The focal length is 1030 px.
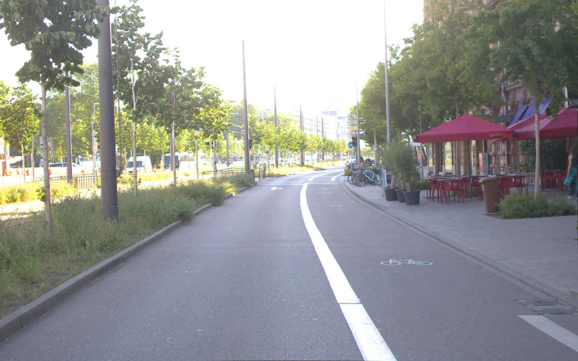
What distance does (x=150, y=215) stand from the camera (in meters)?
24.1

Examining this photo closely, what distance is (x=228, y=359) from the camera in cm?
832

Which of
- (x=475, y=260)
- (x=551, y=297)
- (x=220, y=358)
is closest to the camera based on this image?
(x=220, y=358)

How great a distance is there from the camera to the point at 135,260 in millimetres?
16036

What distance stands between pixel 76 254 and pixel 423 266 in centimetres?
528

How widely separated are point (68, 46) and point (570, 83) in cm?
1256

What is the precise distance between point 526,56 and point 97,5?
36.4ft

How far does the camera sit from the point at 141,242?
19132 millimetres

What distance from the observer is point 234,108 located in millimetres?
56431

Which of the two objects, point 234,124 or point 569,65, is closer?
point 569,65

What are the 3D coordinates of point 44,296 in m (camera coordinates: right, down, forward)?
(-2.69, 1.31, 11.42)

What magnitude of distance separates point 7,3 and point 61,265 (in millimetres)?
4829

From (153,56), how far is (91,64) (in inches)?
433

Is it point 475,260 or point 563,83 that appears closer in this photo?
point 475,260

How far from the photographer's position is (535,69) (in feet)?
77.8

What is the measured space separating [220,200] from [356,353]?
26.8 meters

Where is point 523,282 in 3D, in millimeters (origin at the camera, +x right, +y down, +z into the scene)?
(3180, 1404, 13853)

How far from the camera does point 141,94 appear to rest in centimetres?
2679

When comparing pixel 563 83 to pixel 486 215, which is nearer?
pixel 563 83

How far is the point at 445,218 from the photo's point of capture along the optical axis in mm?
27043

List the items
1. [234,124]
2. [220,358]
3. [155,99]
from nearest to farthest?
[220,358], [155,99], [234,124]

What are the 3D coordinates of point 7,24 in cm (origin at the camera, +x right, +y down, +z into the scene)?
(-451, -245, 1666)

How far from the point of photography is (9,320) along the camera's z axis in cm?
980
